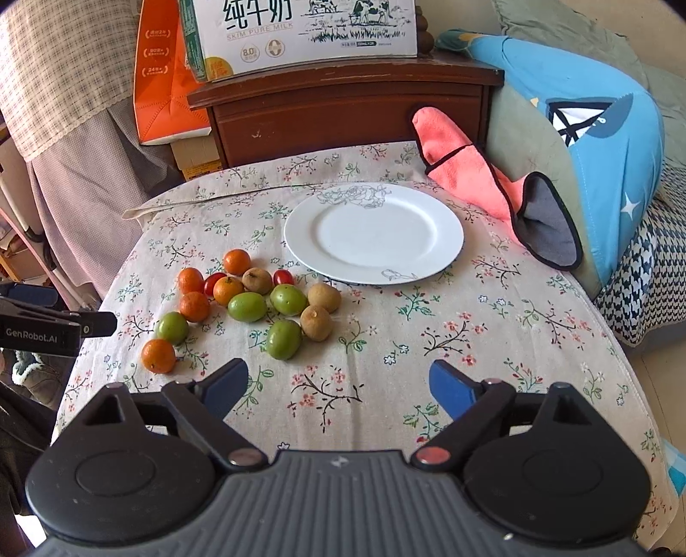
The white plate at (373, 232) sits 0.37 meters from the camera.
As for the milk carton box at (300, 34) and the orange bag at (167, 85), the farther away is the orange bag.
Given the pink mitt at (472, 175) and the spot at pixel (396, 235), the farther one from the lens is the pink mitt at (472, 175).
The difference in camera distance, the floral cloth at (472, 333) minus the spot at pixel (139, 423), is 0.20 meters.
